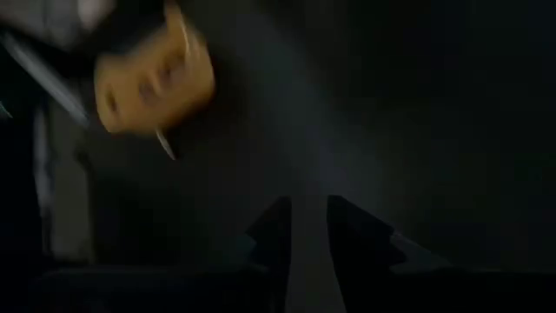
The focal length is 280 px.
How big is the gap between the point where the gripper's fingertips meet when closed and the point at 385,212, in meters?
0.164

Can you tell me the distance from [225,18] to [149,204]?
11.05 inches

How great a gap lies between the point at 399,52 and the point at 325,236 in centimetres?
19.1

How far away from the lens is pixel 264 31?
359 millimetres

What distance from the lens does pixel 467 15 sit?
251 millimetres

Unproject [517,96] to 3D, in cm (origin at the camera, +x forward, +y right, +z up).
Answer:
(22.1, 18.7, 4.8)

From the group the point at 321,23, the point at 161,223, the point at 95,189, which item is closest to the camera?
the point at 321,23

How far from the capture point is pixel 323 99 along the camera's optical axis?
299 millimetres

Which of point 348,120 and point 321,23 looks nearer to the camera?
point 348,120

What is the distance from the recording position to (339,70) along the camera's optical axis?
0.298m

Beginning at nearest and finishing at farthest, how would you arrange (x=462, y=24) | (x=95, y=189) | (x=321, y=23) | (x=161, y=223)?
(x=462, y=24)
(x=321, y=23)
(x=161, y=223)
(x=95, y=189)

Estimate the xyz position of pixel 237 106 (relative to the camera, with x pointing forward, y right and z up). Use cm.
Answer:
(35.3, -5.3, 6.4)

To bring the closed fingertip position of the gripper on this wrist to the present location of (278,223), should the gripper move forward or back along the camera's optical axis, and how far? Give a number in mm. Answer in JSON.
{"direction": "back", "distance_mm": 30}

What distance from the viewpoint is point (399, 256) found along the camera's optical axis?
0.202 ft

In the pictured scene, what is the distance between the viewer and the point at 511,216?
0.207 m

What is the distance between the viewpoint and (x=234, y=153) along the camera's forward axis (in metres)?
0.339

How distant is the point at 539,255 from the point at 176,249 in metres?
0.348

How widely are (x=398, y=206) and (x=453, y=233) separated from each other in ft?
0.146

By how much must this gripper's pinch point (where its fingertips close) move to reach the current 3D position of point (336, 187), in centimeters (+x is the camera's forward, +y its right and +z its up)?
(16.3, 4.4, -1.0)

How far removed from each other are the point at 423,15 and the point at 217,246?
0.321 metres

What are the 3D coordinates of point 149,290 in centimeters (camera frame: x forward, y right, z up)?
(3.5, -1.6, -1.7)

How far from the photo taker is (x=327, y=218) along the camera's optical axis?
10.65 inches

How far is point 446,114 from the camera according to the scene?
24.2 centimetres

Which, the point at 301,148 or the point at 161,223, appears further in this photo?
the point at 161,223

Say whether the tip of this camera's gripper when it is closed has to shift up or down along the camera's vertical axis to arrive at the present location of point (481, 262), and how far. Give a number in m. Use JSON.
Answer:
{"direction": "down", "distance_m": 0.059}

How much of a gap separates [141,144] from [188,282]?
1.441 ft
